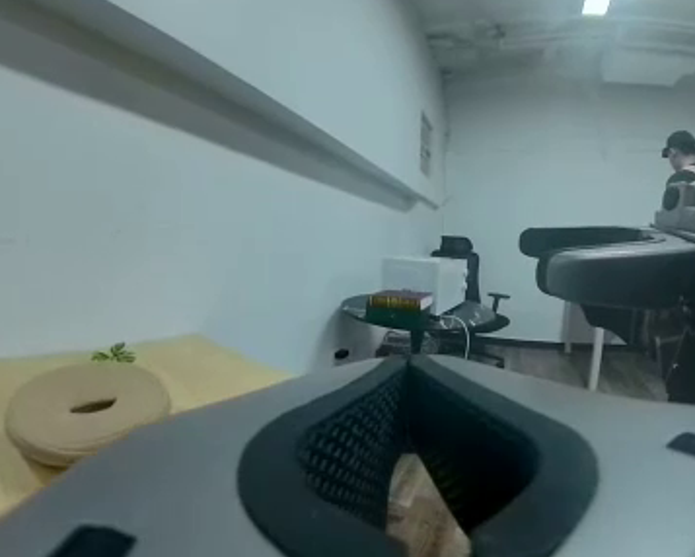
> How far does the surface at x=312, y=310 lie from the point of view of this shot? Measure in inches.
About 57.0 inches
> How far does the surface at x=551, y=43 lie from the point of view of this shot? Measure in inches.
About 72.5 inches
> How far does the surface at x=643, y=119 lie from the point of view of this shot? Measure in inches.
About 73.5 inches
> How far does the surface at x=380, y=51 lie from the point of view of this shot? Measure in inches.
About 56.9 inches
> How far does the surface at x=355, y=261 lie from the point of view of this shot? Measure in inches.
About 69.9 inches
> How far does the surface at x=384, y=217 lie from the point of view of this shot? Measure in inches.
About 83.0 inches
